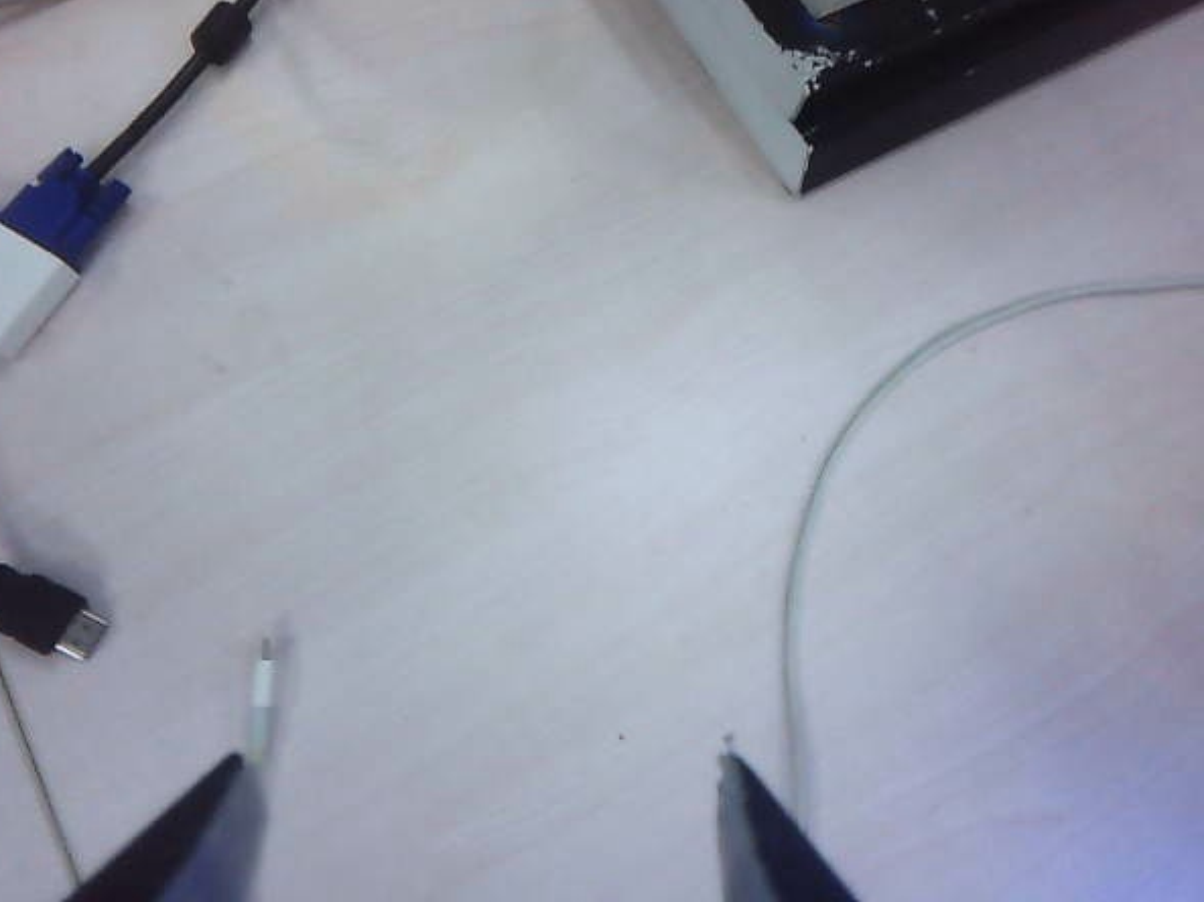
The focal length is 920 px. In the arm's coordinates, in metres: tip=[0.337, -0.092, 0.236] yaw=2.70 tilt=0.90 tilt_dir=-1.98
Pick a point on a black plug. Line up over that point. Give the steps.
Black plug: at (37, 614)
Where the gripper would land: (555, 800)
Error right in the picture ~ -0.162 m
Error up in the picture ~ 0.050 m
Picture right, in the arm's axes = (cos(yaw), sin(yaw)) = (cos(2.70), sin(2.70)) = (-0.904, 0.427)
Picture up, in the arm's axes = (-sin(yaw), cos(yaw)) = (-0.427, -0.904)
Move = error right * picture right + error up * picture up = -0.162 * (-0.904, 0.427) + 0.050 * (-0.427, -0.904) = (0.125, -0.114) m
New position = tip + move = (0.337, -0.092) + (0.125, -0.114) = (0.462, -0.206) m
Distance to move = sqrt(0.125**2 + (-0.114)**2) = 0.169 m
Already lined up (within 0.02 m)? 0.169 >= 0.02, so no
